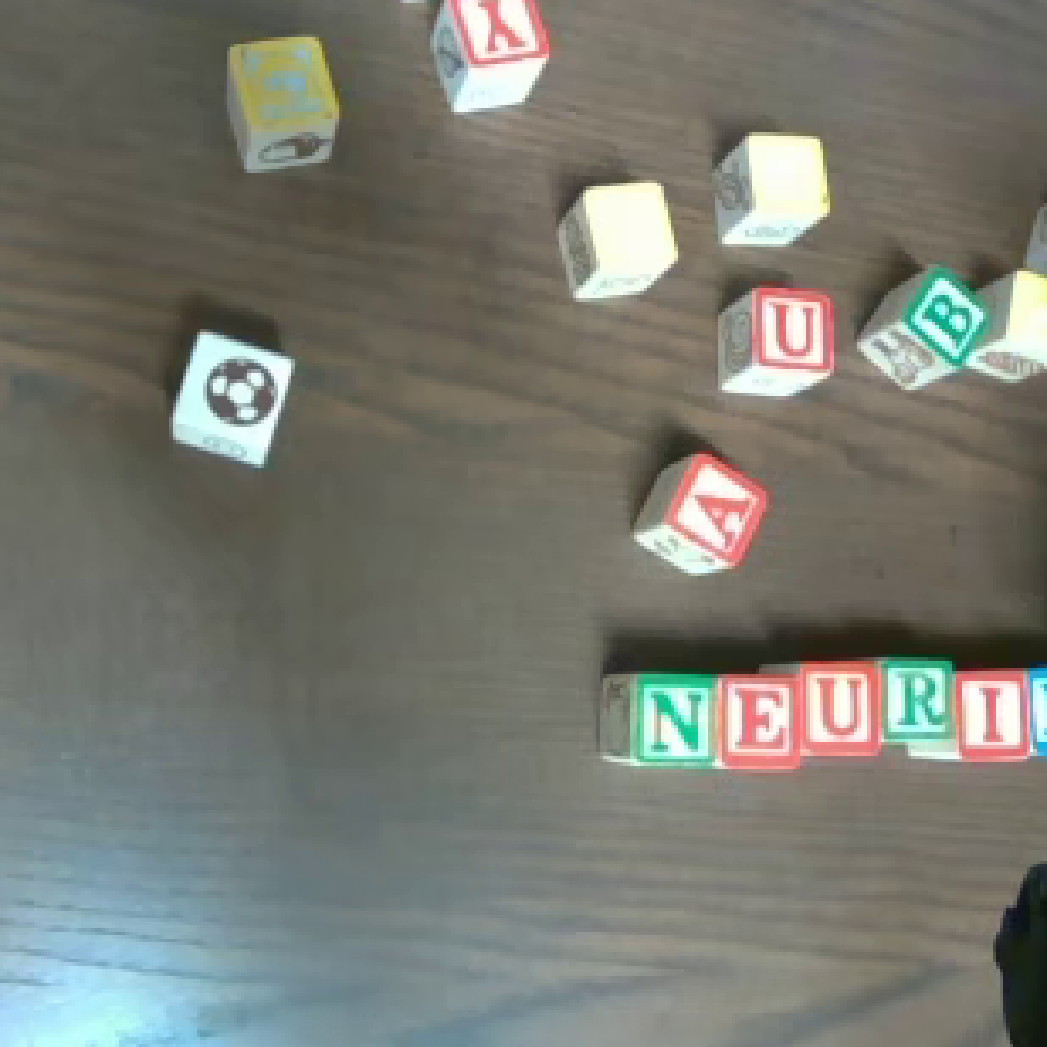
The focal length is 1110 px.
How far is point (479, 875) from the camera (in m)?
0.365
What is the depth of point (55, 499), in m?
0.350
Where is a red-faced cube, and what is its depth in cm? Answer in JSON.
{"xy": [781, 320], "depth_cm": 38.9}
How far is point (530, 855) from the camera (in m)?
0.371
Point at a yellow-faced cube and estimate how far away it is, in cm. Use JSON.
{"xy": [282, 99], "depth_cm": 35.5}
